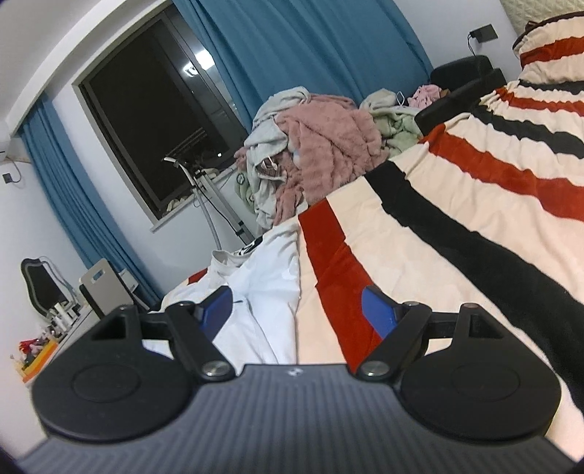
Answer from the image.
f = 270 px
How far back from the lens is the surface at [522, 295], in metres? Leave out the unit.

0.22

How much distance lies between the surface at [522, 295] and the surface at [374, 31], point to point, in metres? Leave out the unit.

2.00

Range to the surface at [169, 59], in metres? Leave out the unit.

1.60

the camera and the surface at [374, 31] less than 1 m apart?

no

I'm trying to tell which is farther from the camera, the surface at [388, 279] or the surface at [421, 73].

surface at [421, 73]

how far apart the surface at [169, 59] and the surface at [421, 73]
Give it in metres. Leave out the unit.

1.91

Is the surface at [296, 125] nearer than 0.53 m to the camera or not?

no

